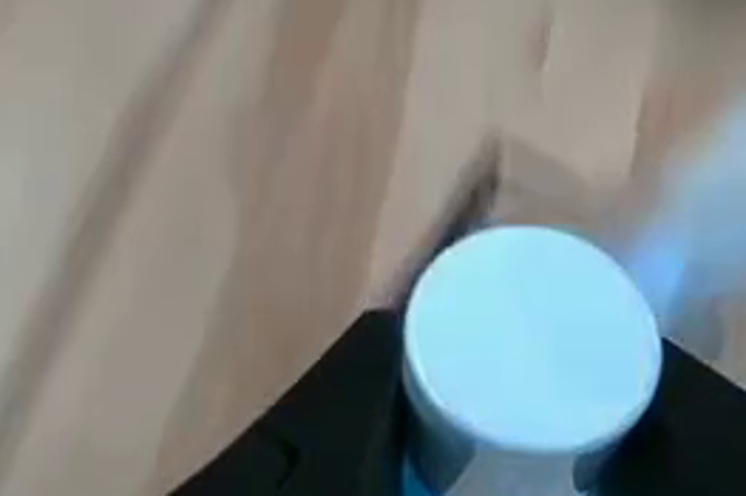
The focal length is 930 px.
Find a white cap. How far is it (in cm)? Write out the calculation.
Pixel: (534, 347)
Edge pixels: (404, 341), (659, 341)
Apparent span = 659 - 404 = 255 px
Real span ≈ 2.3 cm
Depth = focal length × real span / apparent span = 930 × 2.3 / 255 = 8.4 cm
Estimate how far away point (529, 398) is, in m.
0.08
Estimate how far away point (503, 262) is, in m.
0.09
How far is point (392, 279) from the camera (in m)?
0.34
